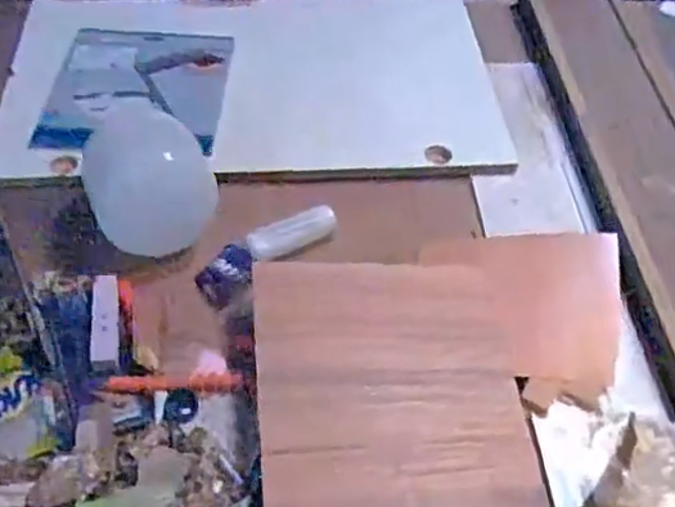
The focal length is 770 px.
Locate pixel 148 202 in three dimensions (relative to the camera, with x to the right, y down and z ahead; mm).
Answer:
(-198, -53, 796)

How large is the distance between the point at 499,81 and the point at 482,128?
113 mm

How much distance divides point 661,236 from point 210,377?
1.705 ft

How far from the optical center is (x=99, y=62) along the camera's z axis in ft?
3.414

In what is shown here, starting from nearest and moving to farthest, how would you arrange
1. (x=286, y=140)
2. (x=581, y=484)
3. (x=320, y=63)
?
1. (x=581, y=484)
2. (x=286, y=140)
3. (x=320, y=63)

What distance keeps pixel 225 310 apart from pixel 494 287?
0.279 m

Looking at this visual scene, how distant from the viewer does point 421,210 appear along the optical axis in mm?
929

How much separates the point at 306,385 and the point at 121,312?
22.9 cm

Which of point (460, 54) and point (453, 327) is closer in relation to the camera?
point (453, 327)

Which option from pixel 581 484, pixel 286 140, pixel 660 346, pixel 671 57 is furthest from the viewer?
pixel 671 57

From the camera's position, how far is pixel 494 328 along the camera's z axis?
774 millimetres

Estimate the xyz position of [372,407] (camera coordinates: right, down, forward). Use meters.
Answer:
(0.031, 0.138, 0.685)

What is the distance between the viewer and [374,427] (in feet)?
2.222

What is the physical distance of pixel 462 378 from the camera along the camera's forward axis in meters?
0.734

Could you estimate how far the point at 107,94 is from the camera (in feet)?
3.310

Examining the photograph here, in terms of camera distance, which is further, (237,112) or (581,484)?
(237,112)

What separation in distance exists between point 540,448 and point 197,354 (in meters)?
0.343

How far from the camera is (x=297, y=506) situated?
0.651 metres

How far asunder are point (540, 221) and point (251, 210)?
34.3cm

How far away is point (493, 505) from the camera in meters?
0.668

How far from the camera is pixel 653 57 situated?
1172 mm

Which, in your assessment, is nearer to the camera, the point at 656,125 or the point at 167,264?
the point at 167,264

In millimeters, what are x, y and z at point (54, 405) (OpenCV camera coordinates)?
(-261, 140, 689)
